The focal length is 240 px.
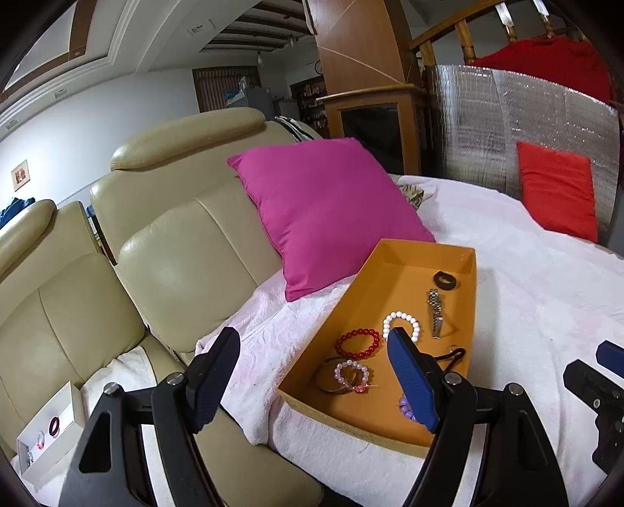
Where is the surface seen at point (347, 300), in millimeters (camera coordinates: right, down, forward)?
(57, 52, 371)

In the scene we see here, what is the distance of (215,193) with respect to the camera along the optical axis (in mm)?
512

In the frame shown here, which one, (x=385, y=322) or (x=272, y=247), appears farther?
(x=272, y=247)

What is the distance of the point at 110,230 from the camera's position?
16.51 inches

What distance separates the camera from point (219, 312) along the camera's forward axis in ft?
1.47

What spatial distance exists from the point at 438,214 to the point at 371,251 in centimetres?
31.2

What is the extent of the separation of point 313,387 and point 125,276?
1.421ft

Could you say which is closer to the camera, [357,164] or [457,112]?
[357,164]

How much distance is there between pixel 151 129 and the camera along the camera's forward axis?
1.466 feet

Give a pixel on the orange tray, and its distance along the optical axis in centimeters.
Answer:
(363,281), 41.6 centimeters

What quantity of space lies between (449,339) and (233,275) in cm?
41.1

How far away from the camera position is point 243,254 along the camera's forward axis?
0.49 metres

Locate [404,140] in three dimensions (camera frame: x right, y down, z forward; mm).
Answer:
(377, -516, 821)

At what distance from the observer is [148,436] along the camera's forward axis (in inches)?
9.33

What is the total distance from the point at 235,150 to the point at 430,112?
87.7 centimetres

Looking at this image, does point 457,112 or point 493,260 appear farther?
point 457,112

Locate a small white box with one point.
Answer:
[47, 437]

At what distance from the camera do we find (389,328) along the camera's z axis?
0.35 m

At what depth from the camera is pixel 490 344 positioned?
269mm

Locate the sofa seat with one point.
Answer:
[78, 312]
